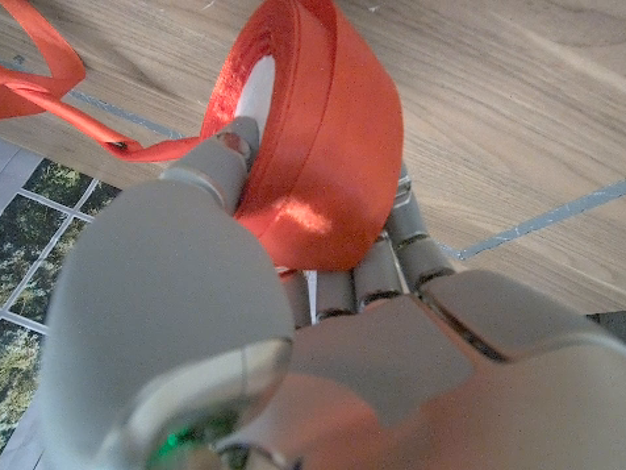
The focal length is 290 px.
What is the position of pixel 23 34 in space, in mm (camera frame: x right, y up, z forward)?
(-323, 205, 302)

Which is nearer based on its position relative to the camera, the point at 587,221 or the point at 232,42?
the point at 232,42

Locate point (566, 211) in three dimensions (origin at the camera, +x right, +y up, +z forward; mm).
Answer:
(244, 21, 309)

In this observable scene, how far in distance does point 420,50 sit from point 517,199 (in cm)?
18.2

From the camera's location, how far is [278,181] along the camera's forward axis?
0.095 m

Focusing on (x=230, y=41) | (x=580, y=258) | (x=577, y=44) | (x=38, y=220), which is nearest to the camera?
(x=577, y=44)

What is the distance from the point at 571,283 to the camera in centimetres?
41.3

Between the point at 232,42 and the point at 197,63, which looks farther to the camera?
the point at 197,63

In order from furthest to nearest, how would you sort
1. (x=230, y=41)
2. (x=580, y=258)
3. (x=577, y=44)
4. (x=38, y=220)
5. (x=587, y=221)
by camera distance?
1. (x=38, y=220)
2. (x=580, y=258)
3. (x=587, y=221)
4. (x=230, y=41)
5. (x=577, y=44)

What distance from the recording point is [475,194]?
0.322 metres

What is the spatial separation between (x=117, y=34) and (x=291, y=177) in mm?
299

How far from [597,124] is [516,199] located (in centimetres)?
9.2

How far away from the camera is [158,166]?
0.464 m

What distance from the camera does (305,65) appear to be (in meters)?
0.096

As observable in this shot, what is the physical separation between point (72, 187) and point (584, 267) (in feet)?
2.802

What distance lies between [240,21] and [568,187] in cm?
31.2

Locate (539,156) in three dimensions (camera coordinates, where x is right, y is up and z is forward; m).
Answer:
(0.188, 0.060, 0.265)

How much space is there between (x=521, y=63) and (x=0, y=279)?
0.768 m

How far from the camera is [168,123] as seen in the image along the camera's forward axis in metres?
0.362

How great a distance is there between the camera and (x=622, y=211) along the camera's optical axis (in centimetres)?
29.1

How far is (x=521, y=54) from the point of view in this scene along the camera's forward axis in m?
0.205

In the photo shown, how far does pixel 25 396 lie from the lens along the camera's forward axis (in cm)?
43.0

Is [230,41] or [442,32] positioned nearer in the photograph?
[442,32]
